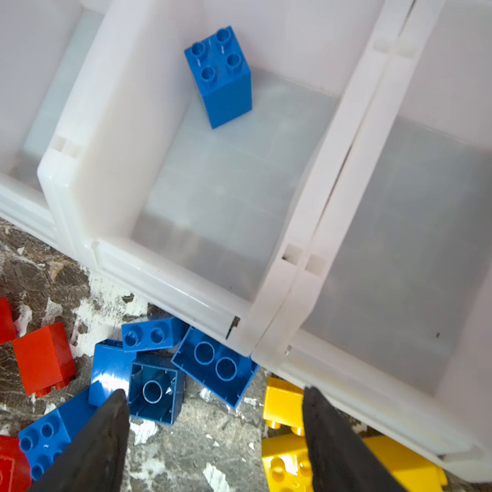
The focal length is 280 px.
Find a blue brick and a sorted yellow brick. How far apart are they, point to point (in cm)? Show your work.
Blue brick: at (214, 55), depth ≈ 16.4 cm
Sorted yellow brick: at (419, 475), depth ≈ 14.0 cm
Difference in the image plane ≈ 23.8 cm
Depth difference = 16.4 − 14.0 = 2.4 cm
Distance = √(difference in the image plane² + depth difference²) = √(23.8² + 2.4²) = 23.9 cm
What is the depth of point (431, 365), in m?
0.167
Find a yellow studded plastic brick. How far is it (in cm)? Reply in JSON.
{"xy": [283, 412], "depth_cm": 16.8}
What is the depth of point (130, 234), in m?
0.203
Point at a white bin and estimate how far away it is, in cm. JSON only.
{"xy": [373, 233], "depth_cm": 17.8}
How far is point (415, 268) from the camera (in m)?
0.173
